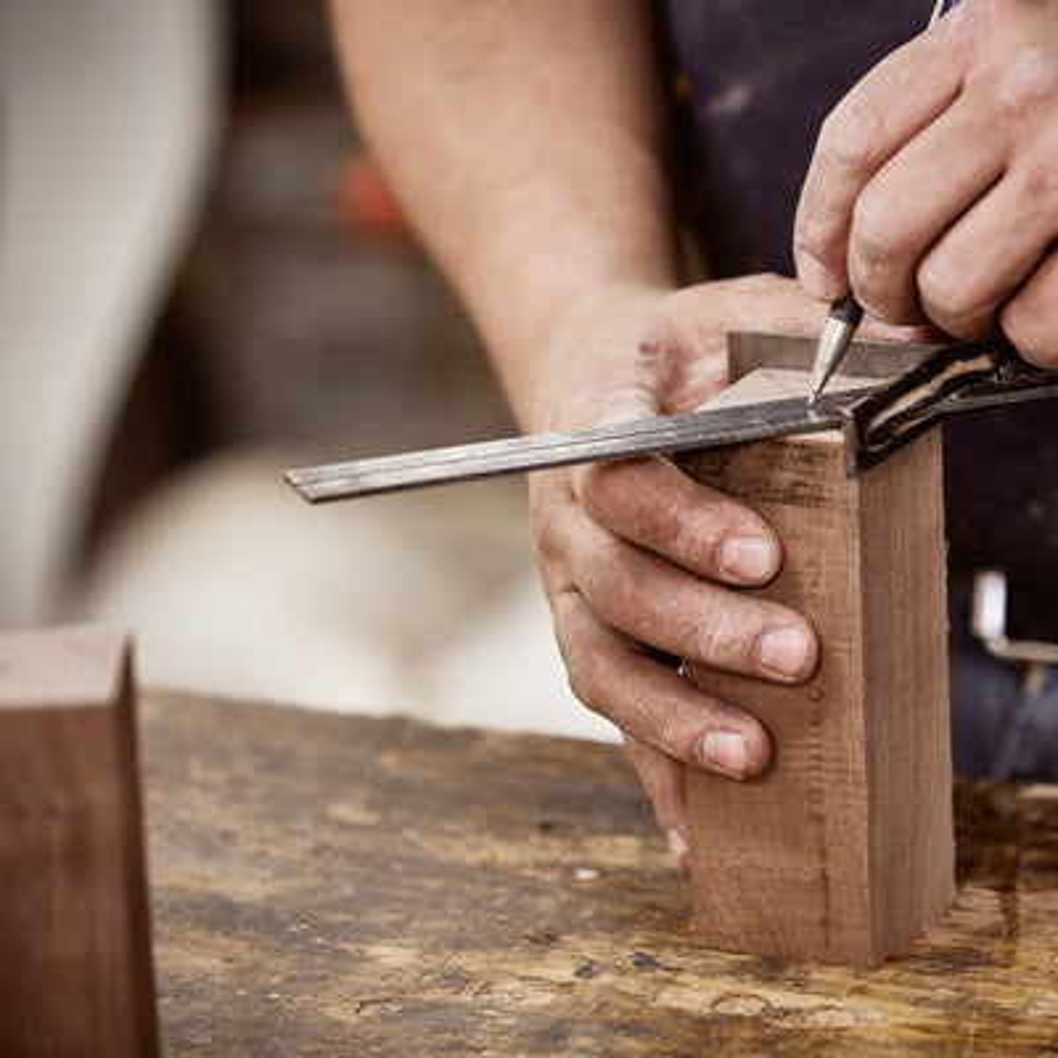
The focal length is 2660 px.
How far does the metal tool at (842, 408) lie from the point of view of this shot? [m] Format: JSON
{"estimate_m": 0.695}
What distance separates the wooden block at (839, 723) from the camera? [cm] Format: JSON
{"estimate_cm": 71.9}
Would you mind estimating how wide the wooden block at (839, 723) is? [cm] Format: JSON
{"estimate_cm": 7.0}
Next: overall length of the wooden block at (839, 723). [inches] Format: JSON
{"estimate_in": 6.3}
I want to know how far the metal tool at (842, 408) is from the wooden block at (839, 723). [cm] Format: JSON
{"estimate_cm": 8.7}
